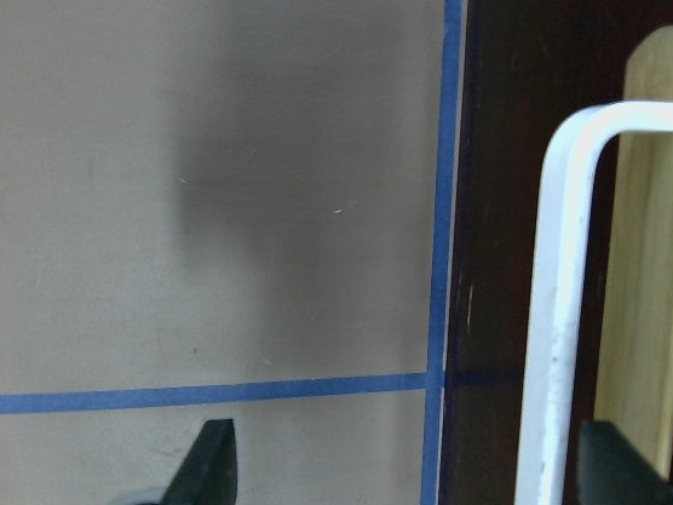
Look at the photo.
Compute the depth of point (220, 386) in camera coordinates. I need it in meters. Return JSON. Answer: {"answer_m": 0.312}
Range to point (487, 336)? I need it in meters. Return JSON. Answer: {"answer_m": 0.289}
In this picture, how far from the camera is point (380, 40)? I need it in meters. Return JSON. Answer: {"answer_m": 0.295}
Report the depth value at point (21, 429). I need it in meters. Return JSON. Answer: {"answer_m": 0.296}
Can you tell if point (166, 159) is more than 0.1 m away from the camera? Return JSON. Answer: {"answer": true}
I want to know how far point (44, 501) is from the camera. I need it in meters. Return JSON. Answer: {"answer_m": 0.305}
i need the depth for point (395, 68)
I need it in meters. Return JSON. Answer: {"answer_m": 0.299}
